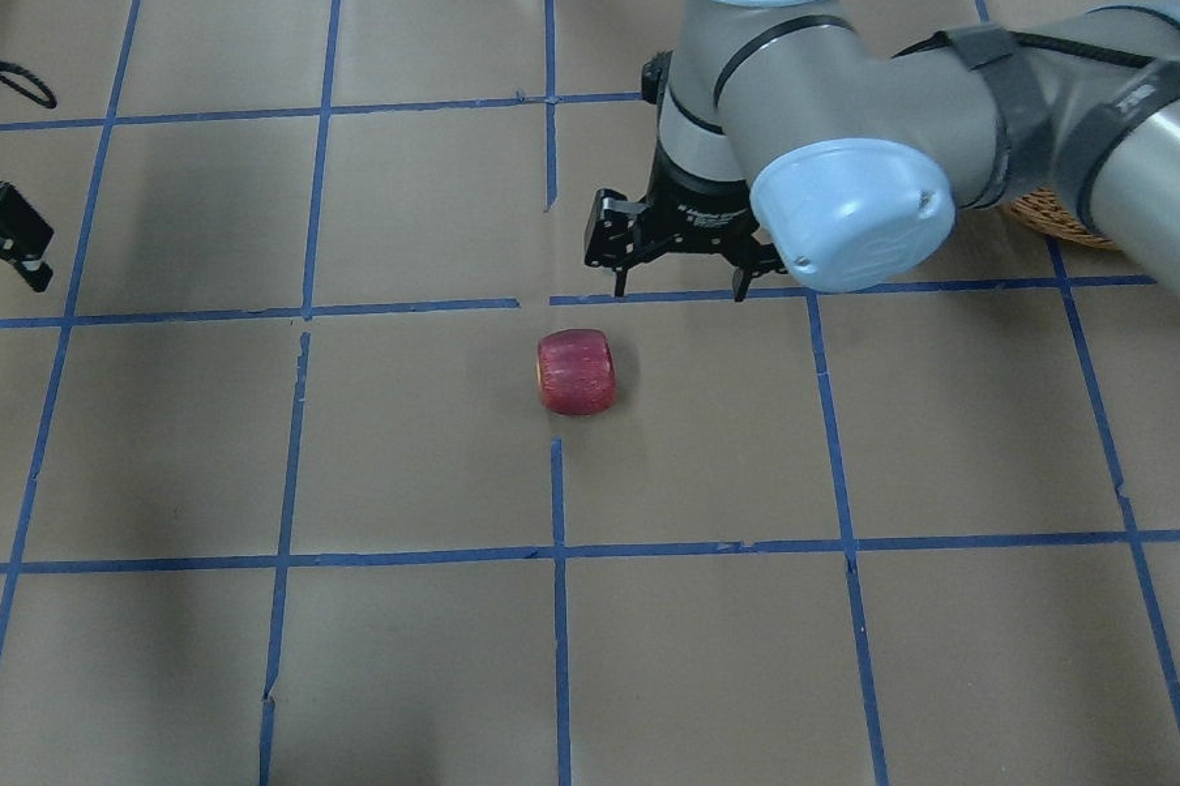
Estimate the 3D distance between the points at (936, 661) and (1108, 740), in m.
0.134
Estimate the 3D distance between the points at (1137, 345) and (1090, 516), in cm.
17.4
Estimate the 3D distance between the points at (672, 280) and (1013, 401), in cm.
32.5
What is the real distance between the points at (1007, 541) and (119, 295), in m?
0.851
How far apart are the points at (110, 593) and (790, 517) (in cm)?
59.4
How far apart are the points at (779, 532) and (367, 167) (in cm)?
54.3
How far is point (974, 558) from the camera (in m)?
0.766
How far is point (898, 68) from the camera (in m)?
0.408
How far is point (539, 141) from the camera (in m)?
0.956
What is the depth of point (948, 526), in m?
0.774
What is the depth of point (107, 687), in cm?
76.2
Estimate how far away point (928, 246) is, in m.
0.409
